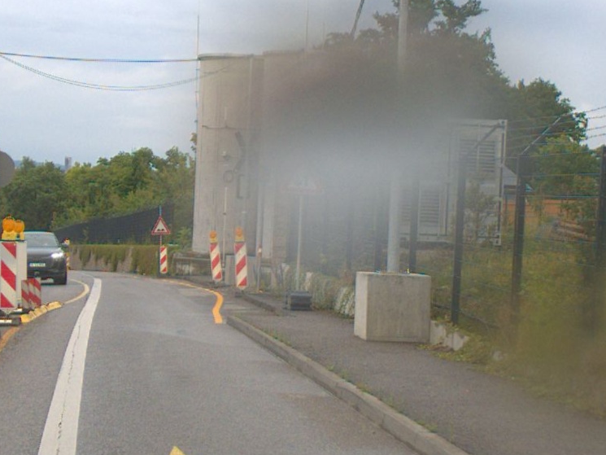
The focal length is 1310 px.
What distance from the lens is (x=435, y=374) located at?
1363cm

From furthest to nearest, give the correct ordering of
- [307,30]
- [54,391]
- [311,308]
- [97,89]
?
[307,30]
[97,89]
[311,308]
[54,391]

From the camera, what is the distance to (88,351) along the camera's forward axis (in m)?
16.8

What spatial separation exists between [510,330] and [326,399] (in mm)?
3068

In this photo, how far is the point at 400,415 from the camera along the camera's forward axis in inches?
410

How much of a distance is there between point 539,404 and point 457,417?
1.33 meters

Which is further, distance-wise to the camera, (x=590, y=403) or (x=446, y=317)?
(x=446, y=317)

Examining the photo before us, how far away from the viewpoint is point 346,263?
24.5 metres

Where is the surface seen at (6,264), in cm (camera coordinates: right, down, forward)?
(-476, 57, 2086)

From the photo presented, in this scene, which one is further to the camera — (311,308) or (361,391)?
(311,308)

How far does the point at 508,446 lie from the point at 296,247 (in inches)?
861

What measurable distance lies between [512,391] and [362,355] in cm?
356

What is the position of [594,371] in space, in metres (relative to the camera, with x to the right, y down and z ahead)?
(2.55, 1.21, 11.75)

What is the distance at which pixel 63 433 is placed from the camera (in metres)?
9.78

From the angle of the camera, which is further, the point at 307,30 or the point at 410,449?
the point at 307,30

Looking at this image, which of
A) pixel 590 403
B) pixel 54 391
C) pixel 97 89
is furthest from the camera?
pixel 97 89

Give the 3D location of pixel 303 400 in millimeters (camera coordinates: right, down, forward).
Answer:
(-3, 1508, 12084)

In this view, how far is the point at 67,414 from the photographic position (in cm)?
1077

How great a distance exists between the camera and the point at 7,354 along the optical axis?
16.4 m

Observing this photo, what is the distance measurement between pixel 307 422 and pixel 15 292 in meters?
11.2

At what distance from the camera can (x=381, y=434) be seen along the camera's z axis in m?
10.1

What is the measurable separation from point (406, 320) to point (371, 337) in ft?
1.68

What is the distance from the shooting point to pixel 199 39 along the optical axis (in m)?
56.8
